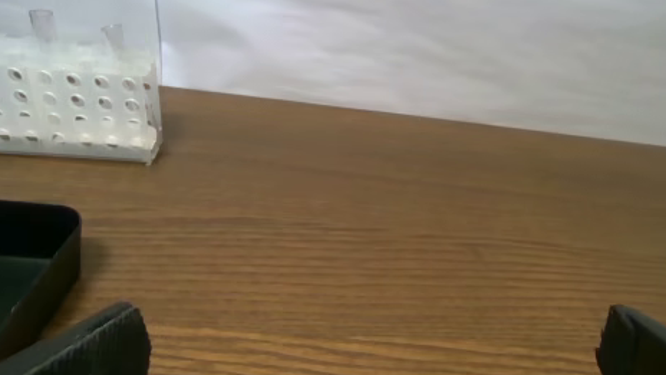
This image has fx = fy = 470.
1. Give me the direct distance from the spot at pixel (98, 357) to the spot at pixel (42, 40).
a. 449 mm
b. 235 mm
a
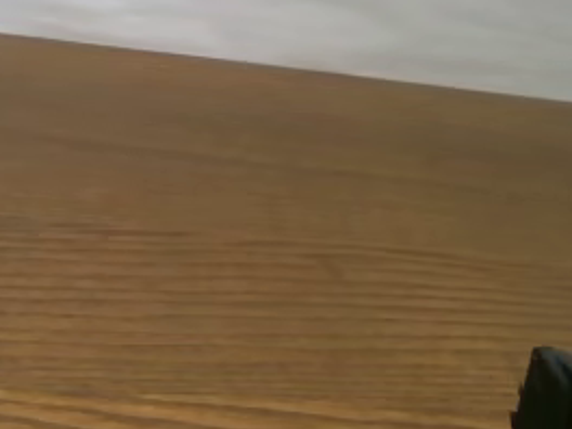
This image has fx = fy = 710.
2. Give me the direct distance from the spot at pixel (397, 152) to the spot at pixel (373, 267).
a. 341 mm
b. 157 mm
b
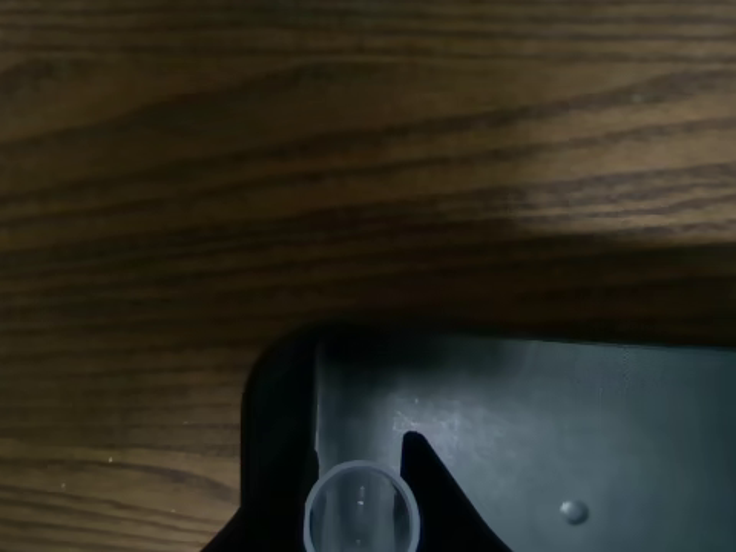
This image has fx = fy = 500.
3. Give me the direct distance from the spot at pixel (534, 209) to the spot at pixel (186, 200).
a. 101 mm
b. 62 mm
a
